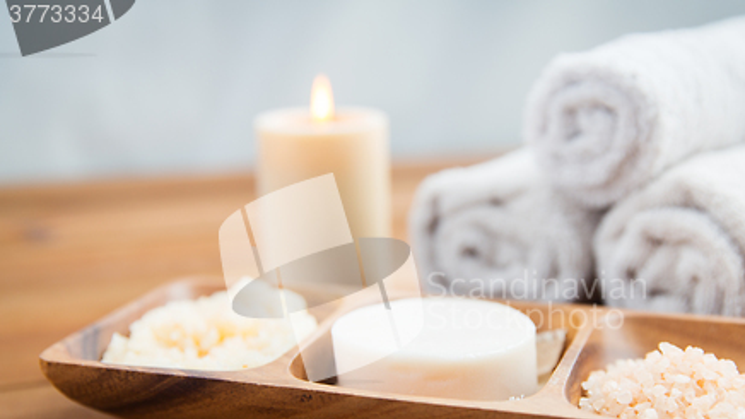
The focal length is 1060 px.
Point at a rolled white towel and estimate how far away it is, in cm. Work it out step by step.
Location: (499, 233)
Endpoints: (410, 212), (592, 257)
Size in the image = sqrt((592 - 410)**2 + (257 - 212)**2) = 187 px
Actual size ~ 9.9 cm
Distance from the camera = focal length * actual size / size in the image = 1060 * 9.9 / 187 = 56.1 cm
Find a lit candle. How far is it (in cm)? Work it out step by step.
Location: (330, 154)
Endpoints: (270, 112), (390, 200)
Size in the image = sqrt((390 - 270)**2 + (200 - 112)**2) = 149 px
Actual size ~ 7.9 cm
Distance from the camera = focal length * actual size / size in the image = 1060 * 7.9 / 149 = 56.2 cm
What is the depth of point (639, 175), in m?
0.500
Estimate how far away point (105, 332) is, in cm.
46.6
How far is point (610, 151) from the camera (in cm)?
50.3
